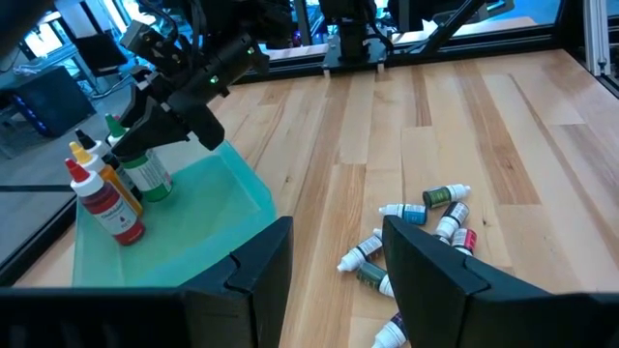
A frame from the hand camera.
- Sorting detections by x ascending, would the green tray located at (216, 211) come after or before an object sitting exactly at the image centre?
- Before.
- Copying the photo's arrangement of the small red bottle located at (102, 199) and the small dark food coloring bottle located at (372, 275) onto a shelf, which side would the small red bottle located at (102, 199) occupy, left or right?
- Left.
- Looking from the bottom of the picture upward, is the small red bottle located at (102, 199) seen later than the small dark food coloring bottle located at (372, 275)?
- Yes.
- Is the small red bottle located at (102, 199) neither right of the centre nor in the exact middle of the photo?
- Yes.
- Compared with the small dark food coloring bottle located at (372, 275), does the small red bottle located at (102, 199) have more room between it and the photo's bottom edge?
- Yes.
